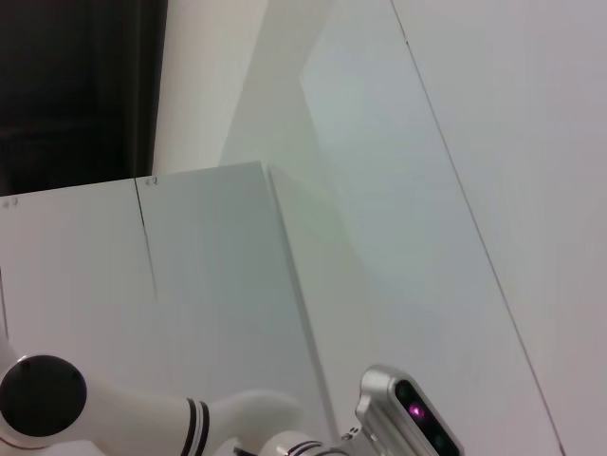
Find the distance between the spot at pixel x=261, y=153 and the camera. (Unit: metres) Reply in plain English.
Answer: From the lens, the spot at pixel x=261, y=153 is about 1.765 m away.
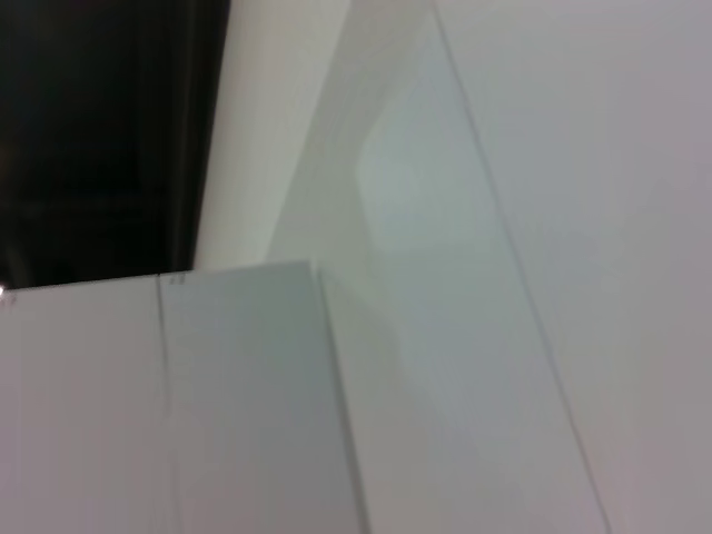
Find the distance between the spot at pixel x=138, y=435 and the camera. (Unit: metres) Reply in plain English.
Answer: From the lens, the spot at pixel x=138, y=435 is about 1.465 m away.
